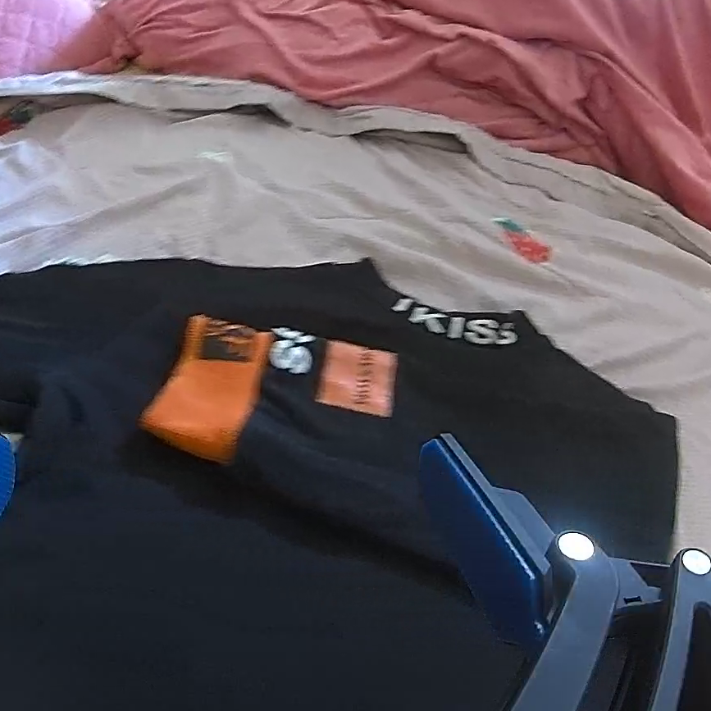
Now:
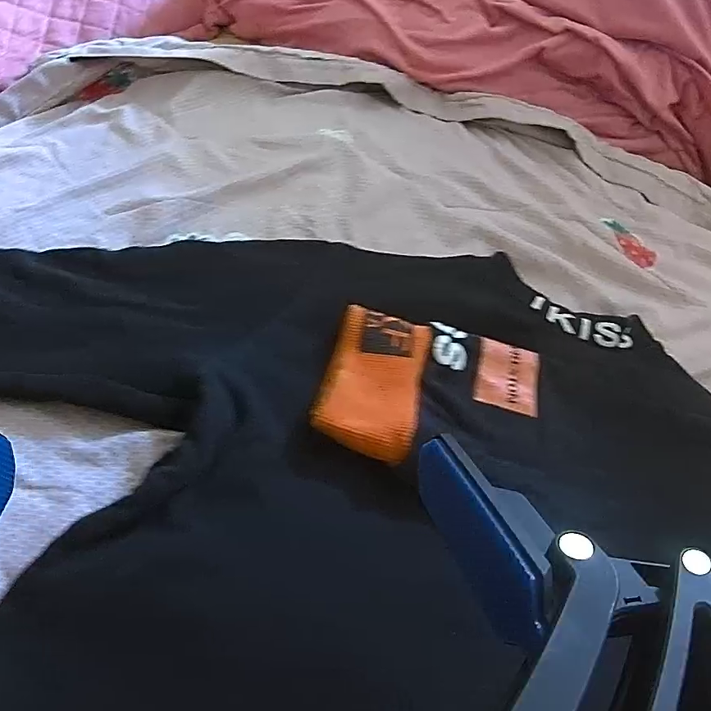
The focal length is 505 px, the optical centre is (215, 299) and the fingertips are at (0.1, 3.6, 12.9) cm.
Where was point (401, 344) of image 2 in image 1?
[239, 350]
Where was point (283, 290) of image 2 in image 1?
[137, 305]
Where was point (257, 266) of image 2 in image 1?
[115, 284]
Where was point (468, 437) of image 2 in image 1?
[306, 438]
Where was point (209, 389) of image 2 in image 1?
[47, 396]
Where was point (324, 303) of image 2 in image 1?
[172, 315]
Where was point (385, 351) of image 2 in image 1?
[222, 357]
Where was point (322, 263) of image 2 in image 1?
[177, 279]
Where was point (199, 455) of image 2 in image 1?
[35, 455]
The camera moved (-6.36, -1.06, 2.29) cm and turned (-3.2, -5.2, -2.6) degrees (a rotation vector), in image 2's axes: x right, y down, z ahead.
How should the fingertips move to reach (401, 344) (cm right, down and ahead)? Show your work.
Same point in image 1: (239, 350)
Lens distortion: too large to triangulate
Depth ≈ 26.5 cm
Right of the camera ≈ 10.3 cm
Down from the camera ≈ 2.5 cm
From the fingertips = (right, down, depth) - fingertips = (10.3, 2.5, 26.5) - (0.1, 3.6, 12.9) = (10.2, -1.1, 13.6) cm
Between the fingers? no
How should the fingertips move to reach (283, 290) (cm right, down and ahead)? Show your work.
Same point in image 1: (137, 305)
Lens distortion: small
Corrected for the turn = (137, 305) rotated by (3.2, 5.2, 2.6) degrees = (184, 274)
Parallax in x = 184 - 283 = -99 px
Pixels from centre = 184 - 215 = -31 px
Depth = (focal length · move right - pixels from centre · move ahead) / parallax = (505 · (-6.36) - (-31) · 2.29) / (-99) = (-3211.8 - (-70.99)) / (-99) = -3140.81 / (-99) = 31.7 cm
Right of the camera = (x - centre x) · depth / focal length = (283 - 215) · 31.7 / 505 = 4.3 cm
Down from the camera = (y - centre y) · depth / focal length = (290 - 299) · 31.7 / 505 = -0.6 cm
From the fingertips = (right, down, depth) - fingertips = (4.3, -0.6, 31.7) - (0.1, 3.6, 12.9) = (4.2, -4.2, 18.8) cm
Between the fingers? no
